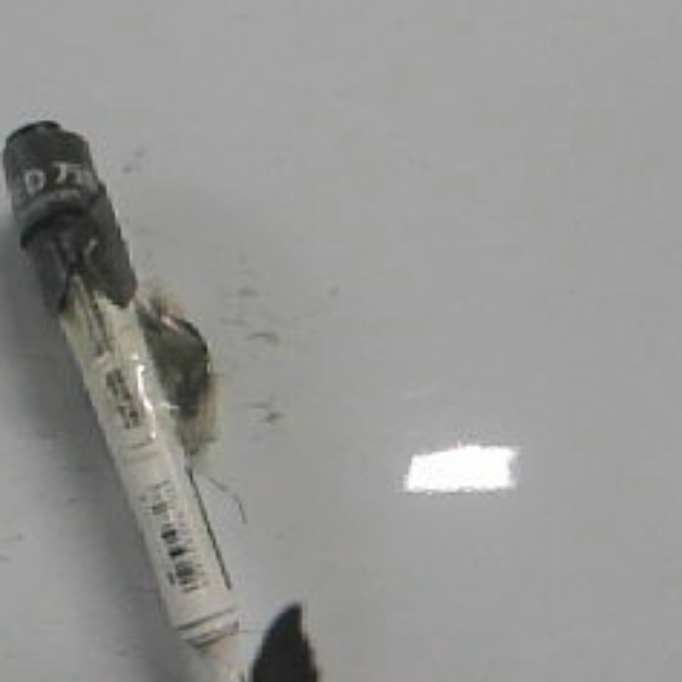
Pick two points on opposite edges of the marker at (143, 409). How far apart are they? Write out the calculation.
Physical size ~ 12.3 cm
Endpoints: (31, 124), (238, 651)
Size in pixels = sqrt((238 - 31)**2 + (651 - 124)**2) = 566 px
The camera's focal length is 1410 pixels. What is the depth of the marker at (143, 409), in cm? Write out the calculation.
Distance = focal length * physical size / size in pixels = 1410 * 12.3 / 566 = 30.6 cm
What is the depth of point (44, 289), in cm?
30.6
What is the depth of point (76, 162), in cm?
30.0
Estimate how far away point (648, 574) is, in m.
0.32
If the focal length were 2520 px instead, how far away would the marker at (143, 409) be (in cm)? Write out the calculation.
Distance = focal length * physical size / size in pixels = 2520 * 12.3 / 566 = 54.8 cm
